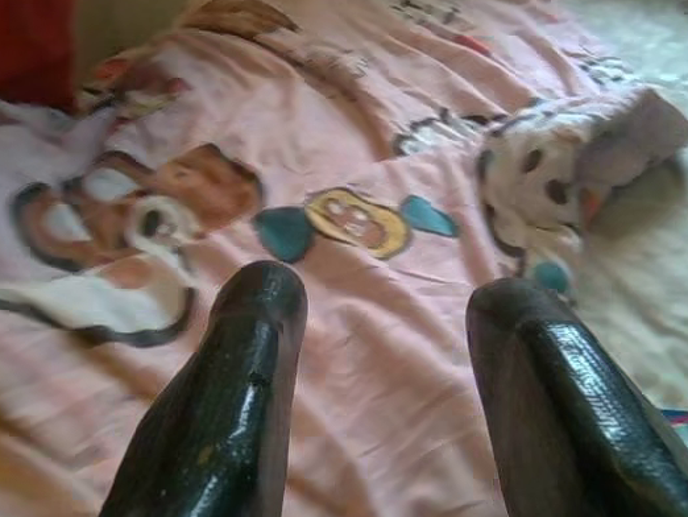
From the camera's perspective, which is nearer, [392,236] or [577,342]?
[577,342]

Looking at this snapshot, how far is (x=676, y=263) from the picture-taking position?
1.544ft

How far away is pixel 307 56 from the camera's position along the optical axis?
0.648 metres

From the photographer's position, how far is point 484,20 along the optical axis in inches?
34.79

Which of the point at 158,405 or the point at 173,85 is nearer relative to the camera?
the point at 158,405

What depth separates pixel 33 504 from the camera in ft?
0.638

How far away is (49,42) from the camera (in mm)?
554

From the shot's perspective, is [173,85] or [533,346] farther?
[173,85]

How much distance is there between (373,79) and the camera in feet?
2.005

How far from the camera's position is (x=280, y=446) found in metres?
0.071

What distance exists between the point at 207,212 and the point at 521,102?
16.58 inches

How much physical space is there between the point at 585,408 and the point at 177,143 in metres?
0.466

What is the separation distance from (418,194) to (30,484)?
31.3cm

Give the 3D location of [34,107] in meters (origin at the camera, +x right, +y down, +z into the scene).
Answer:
(-0.325, -0.159, 0.558)

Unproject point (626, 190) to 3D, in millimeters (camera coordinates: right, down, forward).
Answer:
(298, -72, 554)

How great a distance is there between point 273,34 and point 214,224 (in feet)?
1.331

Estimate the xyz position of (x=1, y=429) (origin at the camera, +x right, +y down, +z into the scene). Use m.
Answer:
(-0.135, 0.067, 0.207)

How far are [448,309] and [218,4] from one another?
2.224 ft

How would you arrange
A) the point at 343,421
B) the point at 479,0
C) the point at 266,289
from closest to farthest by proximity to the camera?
the point at 266,289, the point at 343,421, the point at 479,0

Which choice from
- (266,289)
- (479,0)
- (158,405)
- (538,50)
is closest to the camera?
(158,405)

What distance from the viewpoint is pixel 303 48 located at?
0.671 meters

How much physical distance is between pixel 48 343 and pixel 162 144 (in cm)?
27.9

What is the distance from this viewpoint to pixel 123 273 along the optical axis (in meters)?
0.306
